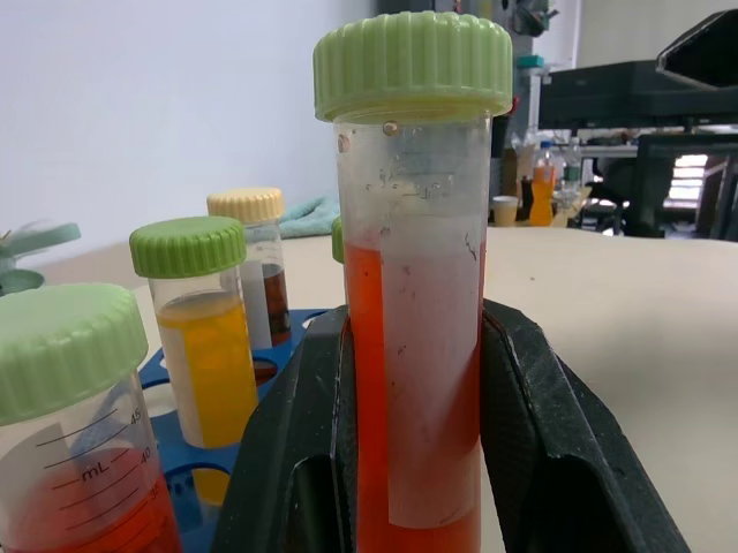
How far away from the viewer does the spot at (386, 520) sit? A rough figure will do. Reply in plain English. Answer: From where the picture was taken, the spot at (386, 520) is about 90 millimetres away.
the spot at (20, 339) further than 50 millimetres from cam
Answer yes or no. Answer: yes
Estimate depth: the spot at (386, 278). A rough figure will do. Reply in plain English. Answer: Relative to the camera, the spot at (386, 278) sits at a depth of 79 millimetres.
